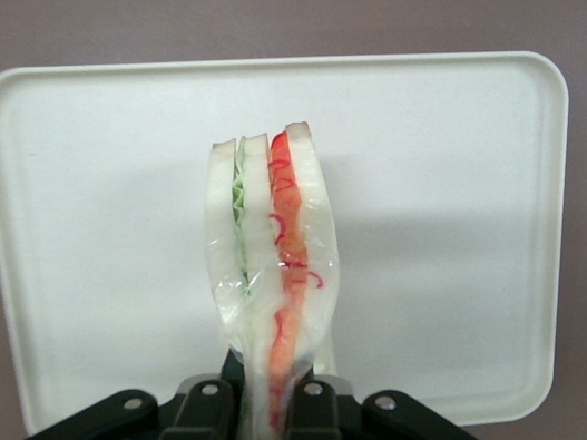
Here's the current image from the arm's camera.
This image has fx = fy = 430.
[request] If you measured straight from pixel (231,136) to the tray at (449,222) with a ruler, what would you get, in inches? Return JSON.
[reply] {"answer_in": 6.4}
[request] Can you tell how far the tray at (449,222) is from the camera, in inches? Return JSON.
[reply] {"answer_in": 11.9}
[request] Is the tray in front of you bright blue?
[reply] No, the tray is white.
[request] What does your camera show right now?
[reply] It shows a sandwich in clear wrapping at the tips of my black gripper, with a white tray behind it.
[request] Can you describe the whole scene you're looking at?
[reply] A pale rectangular tray with rounded corners lies on a plain grayish-brown surface and fills most of the view. In front of it, a sandwich in clear plastic, with green and orange-red fillings between white bread, is at the tips of my black gripper. The rest of the tray looks empty.
